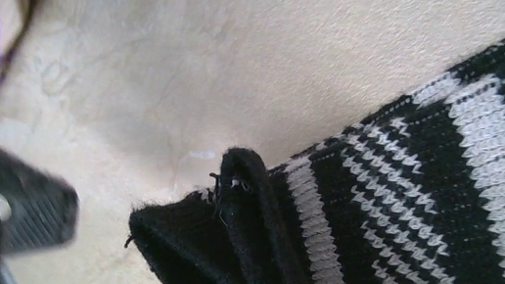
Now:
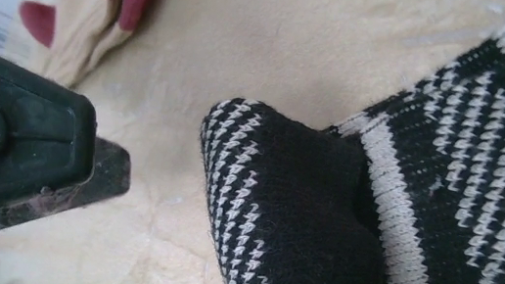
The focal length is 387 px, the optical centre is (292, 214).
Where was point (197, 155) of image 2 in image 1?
[235, 101]
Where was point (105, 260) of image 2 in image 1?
[115, 212]
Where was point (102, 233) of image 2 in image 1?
[109, 179]
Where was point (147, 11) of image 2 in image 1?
out of view
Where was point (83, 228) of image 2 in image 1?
[85, 168]
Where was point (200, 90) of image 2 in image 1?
[238, 9]
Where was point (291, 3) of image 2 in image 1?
out of view
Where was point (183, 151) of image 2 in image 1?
[215, 92]
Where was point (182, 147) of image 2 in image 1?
[213, 87]
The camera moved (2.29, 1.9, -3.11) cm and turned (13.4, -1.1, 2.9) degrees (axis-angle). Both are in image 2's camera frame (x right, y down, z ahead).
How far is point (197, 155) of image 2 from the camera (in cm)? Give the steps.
Same point in image 1: (235, 101)
Lens distortion: small
Without the rotation = (235, 101) rotated by (-13.4, 1.1, -2.9) degrees = (241, 197)
Disparity in x = 241 - 197 = 44 px
Pixels from centre = 241 - 292 = -51 px
Depth = (focal length · move right - pixels from centre · move ahead) / disparity = (387 · 2.29 - (-51) · (-3.11)) / 44 = (886.23 - 158.61) / 44 = 727.62 / 44 = 16.5 cm
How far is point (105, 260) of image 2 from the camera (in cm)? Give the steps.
Same point in image 1: (115, 212)
Lens distortion: small
Without the rotation = (115, 212) rotated by (-13.4, 1.1, -2.9) degrees = (121, 313)
Disparity in y = 313 - 260 = 53 px
Pixels from centre = 313 - 214 = 99 px
Depth = (focal length · move down - pixels from centre · move ahead) / disparity = (387 · 1.9 - 99 · (-3.11)) / 53 = (735.3 - (-307.89)) / 53 = 1043.19 / 53 = 19.7 cm
